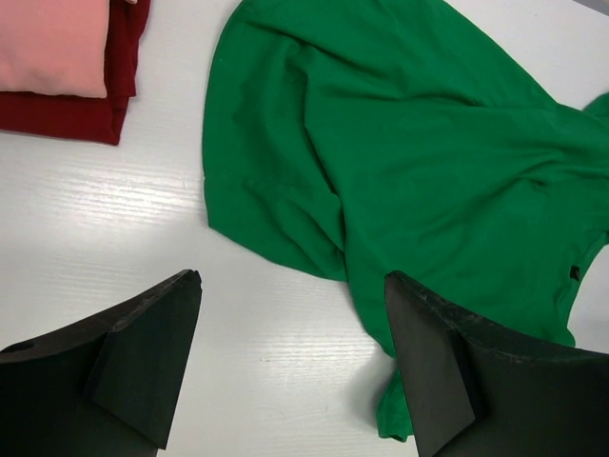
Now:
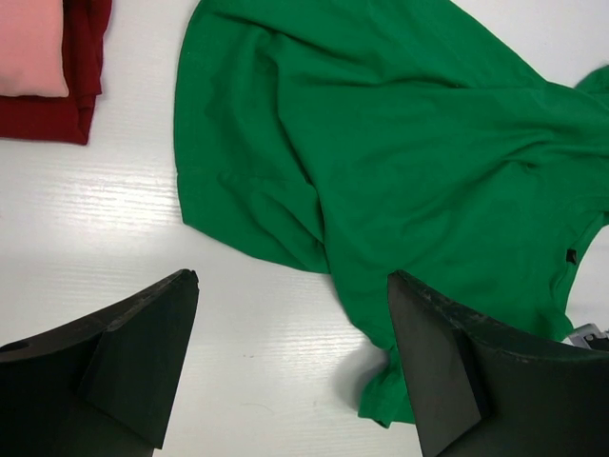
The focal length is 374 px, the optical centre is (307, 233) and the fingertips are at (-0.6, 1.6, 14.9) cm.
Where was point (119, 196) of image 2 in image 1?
[146, 197]
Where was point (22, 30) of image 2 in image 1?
[68, 33]
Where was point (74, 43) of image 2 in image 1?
[112, 46]
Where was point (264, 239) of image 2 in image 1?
[287, 245]
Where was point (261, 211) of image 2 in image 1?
[285, 218]
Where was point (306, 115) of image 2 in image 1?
[332, 126]
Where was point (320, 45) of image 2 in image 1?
[348, 58]
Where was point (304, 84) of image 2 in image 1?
[331, 95]
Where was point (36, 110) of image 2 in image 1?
[72, 110]
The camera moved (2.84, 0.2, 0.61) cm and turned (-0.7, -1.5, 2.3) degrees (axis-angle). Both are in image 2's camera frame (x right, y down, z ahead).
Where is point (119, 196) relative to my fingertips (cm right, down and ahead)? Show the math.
Match in image 1: (146, 197)
Lens distortion: small
Without the rotation = (146, 197) rotated by (0.7, 1.5, -2.3) degrees = (156, 199)
Disparity in x = 156 − 119 = 37 px
Pixels from centre = 156 − 307 = -151 px
Depth = (focal length × move right − pixels from centre × move ahead) / disparity = (374 × 2.84 − (-151) × 0.61) / 37 = (1062.16 − (-92.11)) / 37 = 1154.27 / 37 = 31.2 cm
Right of the camera ≈ -15.9 cm
Down from the camera ≈ -3.1 cm
From the fingertips = (right, down, depth) − fingertips = (-15.9, -3.1, 31.2) − (-0.6, 1.6, 14.9) = (-15.3, -4.7, 16.3) cm
If I closed now, would that point be between the fingertips? no
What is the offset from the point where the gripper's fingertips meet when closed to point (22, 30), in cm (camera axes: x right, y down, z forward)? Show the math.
Match in image 1: (68, 33)
Lens distortion: small
Without the rotation = (68, 33) rotated by (0.7, 1.5, -2.3) degrees = (72, 40)
Disparity in x = 72 − 22 = 50 px
Pixels from centre = 72 − 307 = -235 px
Depth = (focal length × move right − pixels from centre × move ahead) / disparity = (374 × 2.84 − (-235) × 0.61) / 50 = (1062.16 − (-143.35)) / 50 = 1205.51 / 50 = 24.1 cm
Right of the camera ≈ -18.6 cm
Down from the camera ≈ -13.3 cm
From the fingertips = (right, down, depth) − fingertips = (-18.6, -13.3, 24.1) − (-0.6, 1.6, 14.9) = (-18.0, -14.9, 9.2) cm
If I closed now, would that point be between the fingertips? no
